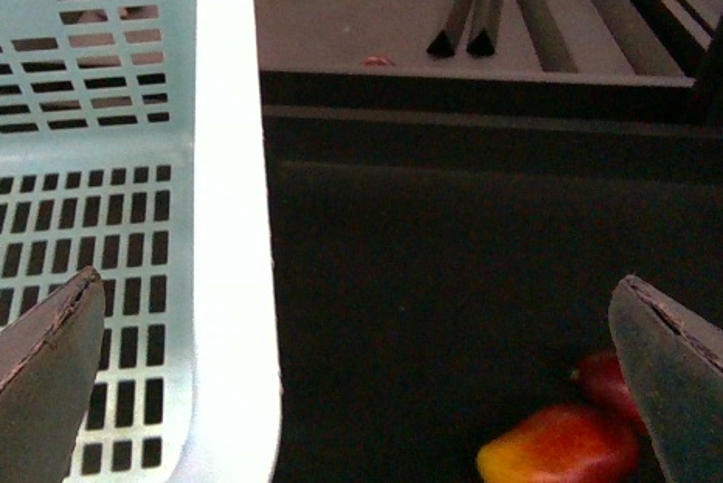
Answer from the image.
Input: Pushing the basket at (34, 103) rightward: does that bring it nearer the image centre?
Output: Yes
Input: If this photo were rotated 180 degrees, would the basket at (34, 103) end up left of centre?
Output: No
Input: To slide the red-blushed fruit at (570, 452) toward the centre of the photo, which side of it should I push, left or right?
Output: Right
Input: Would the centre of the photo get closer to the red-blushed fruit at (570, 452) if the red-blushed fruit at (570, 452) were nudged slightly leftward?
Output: Yes
